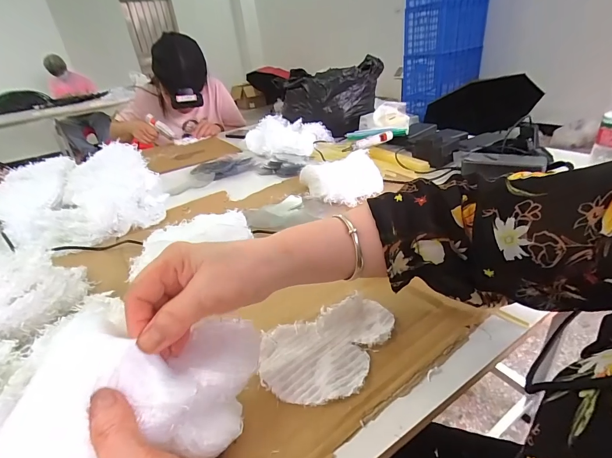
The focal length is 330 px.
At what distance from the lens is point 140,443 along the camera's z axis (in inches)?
7.39

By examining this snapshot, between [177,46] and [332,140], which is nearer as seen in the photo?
[332,140]

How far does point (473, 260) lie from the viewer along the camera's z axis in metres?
0.290

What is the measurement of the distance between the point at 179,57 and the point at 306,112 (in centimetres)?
52.5

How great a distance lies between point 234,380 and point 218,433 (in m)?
0.040

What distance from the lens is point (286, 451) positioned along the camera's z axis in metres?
0.251

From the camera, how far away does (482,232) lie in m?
0.276

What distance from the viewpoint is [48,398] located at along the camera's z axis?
0.660 ft

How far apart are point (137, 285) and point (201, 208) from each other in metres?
0.490

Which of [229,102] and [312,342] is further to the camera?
[229,102]

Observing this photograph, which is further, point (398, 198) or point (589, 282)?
point (398, 198)

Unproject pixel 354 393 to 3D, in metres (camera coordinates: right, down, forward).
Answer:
(0.042, 0.140, 0.281)

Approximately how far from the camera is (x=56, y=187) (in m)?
0.704

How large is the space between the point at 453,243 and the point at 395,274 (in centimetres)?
5.7

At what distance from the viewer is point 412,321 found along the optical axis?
35.0 centimetres

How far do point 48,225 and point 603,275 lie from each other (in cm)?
78.2

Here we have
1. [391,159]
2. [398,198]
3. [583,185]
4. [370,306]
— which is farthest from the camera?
[391,159]

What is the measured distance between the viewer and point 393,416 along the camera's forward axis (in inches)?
10.61

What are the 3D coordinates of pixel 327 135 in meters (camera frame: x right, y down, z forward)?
(0.065, -0.283, 0.993)

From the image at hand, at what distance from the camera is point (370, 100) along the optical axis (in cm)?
103.0

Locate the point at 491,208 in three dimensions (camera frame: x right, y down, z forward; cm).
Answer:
(15.2, -1.7, 27.1)

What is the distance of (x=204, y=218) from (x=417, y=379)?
373mm

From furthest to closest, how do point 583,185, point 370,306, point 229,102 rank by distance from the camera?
point 229,102
point 370,306
point 583,185
